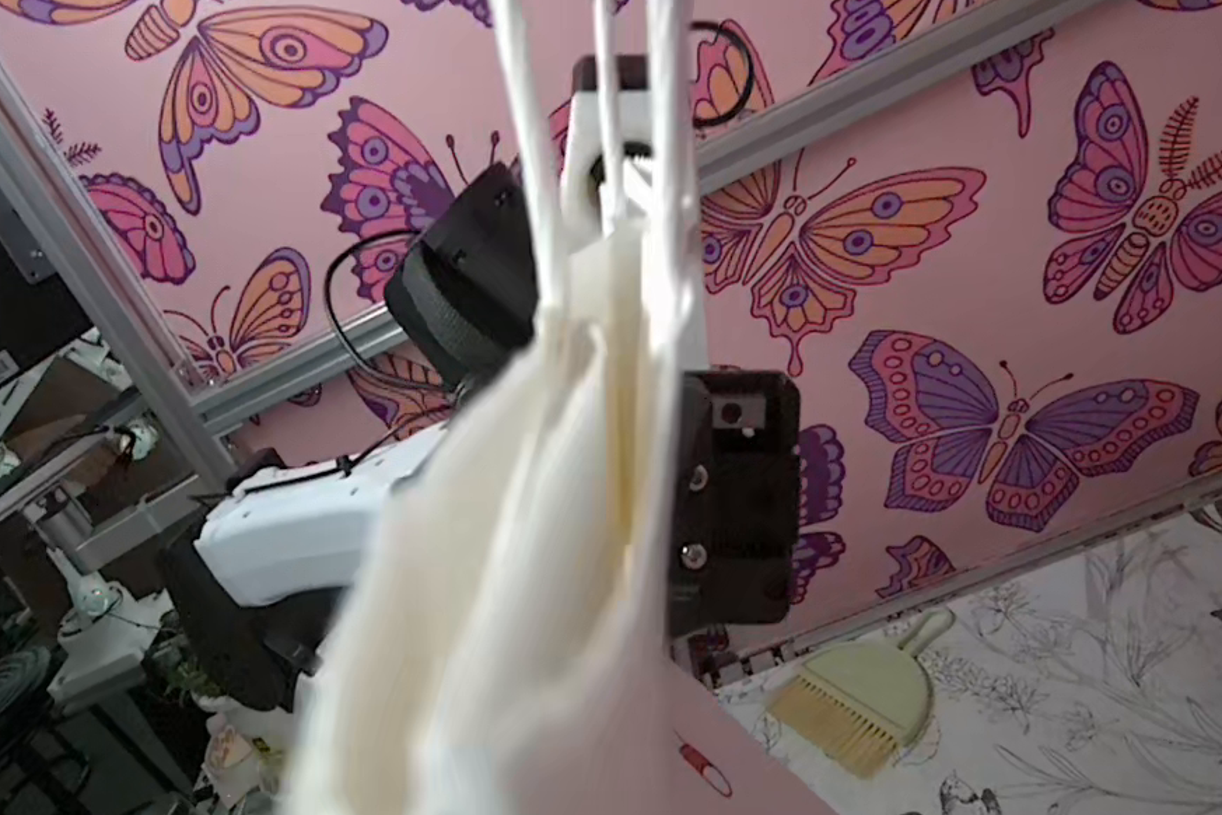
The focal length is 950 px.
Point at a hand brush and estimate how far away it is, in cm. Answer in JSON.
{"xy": [850, 702], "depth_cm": 74.8}
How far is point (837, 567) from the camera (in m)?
0.865
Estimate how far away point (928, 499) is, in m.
0.835
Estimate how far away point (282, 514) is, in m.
0.468
